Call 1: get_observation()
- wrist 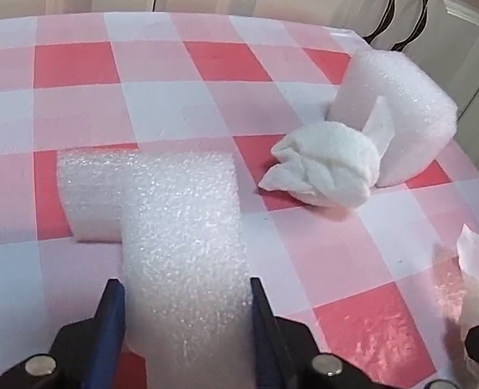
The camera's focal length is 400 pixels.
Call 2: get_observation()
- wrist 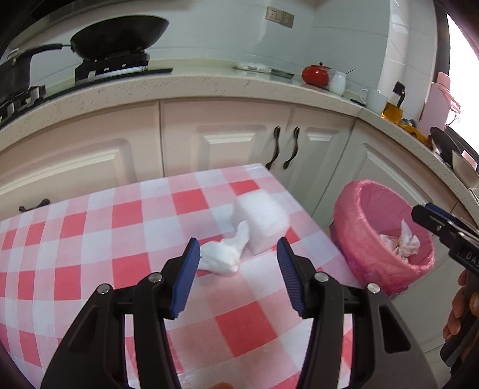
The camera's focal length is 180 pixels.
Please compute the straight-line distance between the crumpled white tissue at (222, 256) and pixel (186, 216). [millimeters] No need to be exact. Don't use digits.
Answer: one hundred seventeen millimetres
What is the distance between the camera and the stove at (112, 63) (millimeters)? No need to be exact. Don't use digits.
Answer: two hundred ninety-two millimetres
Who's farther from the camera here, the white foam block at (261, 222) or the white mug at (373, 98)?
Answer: the white mug
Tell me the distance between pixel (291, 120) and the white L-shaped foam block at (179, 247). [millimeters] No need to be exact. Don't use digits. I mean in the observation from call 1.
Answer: one hundred sixty-seven millimetres
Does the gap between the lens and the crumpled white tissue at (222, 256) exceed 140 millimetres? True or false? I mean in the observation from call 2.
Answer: true
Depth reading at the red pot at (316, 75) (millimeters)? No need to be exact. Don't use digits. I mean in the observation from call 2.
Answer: six hundred sixty-one millimetres
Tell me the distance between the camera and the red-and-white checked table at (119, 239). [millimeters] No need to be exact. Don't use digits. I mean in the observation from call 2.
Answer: two hundred thirty millimetres
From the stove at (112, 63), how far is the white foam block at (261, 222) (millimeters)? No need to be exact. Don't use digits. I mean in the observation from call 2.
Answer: five hundred fifteen millimetres
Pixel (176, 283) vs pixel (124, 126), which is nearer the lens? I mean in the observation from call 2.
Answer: pixel (176, 283)
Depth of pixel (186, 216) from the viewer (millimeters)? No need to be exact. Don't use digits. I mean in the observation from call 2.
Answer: two hundred eighty-seven millimetres
